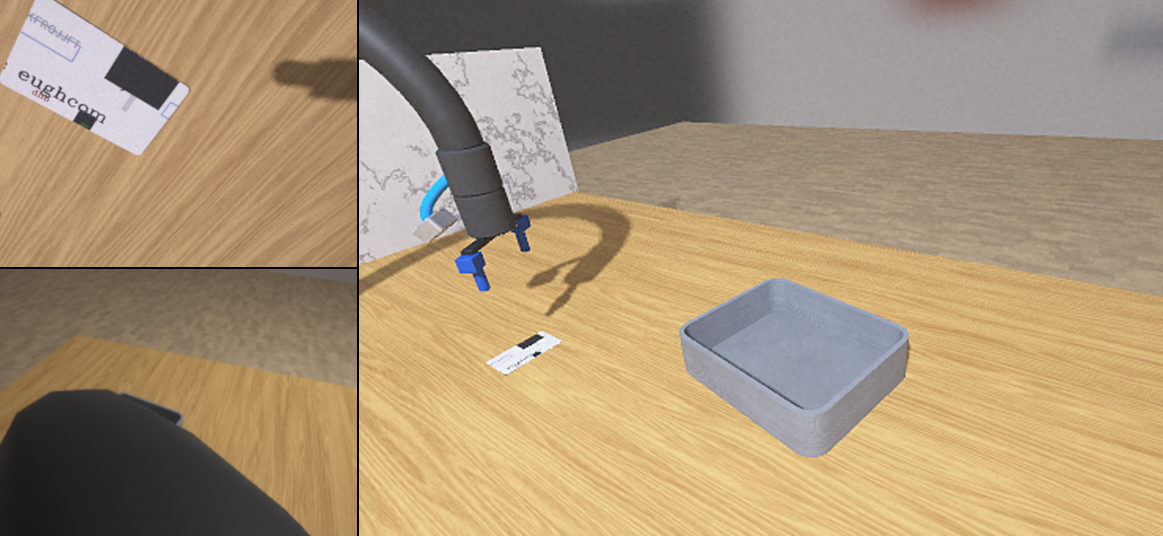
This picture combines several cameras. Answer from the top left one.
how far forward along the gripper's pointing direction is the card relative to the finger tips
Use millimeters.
107 mm
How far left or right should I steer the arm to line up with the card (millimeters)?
56 mm to the left
